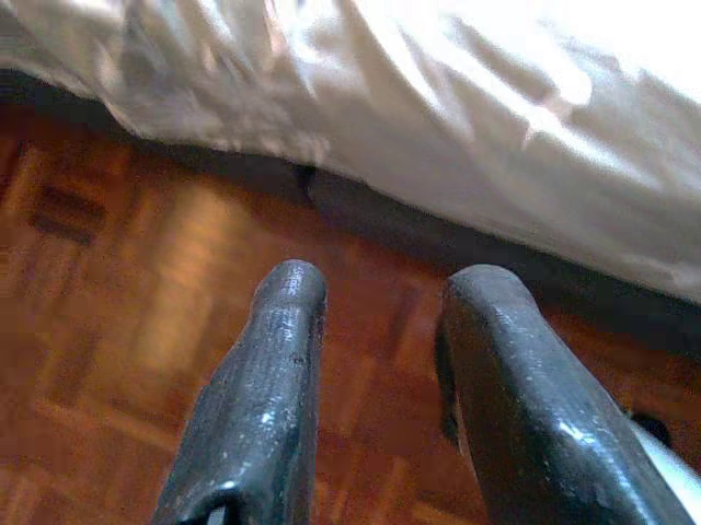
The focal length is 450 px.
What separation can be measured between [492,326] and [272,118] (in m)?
0.404

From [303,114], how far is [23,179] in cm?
74.3

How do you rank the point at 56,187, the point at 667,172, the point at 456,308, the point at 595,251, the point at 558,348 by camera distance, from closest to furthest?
the point at 558,348 → the point at 456,308 → the point at 667,172 → the point at 595,251 → the point at 56,187

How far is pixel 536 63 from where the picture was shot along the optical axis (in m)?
0.316

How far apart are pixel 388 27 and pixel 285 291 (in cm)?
30.0

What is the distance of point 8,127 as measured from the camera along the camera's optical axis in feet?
2.840

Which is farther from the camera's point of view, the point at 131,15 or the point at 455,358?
the point at 131,15

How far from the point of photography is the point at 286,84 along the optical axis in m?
0.358

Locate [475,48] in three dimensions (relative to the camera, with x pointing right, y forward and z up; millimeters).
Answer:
(87, 320, 152)

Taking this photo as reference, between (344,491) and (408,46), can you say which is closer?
(408,46)

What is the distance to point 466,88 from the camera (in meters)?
0.325

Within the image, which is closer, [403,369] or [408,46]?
[408,46]

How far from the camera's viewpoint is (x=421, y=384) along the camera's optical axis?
2.403ft

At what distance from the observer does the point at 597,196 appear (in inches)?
13.88

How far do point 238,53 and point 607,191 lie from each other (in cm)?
30.9

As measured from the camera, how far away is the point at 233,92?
0.402m

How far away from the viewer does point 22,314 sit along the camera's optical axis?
79.8 centimetres

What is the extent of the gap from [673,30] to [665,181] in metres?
0.101

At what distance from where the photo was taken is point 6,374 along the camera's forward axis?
2.593 feet

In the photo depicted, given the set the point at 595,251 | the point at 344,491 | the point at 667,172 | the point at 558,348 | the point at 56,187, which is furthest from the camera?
the point at 56,187

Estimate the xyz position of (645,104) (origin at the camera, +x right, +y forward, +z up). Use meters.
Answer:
(0.204, 0.310, 0.108)

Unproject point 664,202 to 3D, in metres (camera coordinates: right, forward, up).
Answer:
(0.236, 0.337, 0.043)

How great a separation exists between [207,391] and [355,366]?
0.692 meters
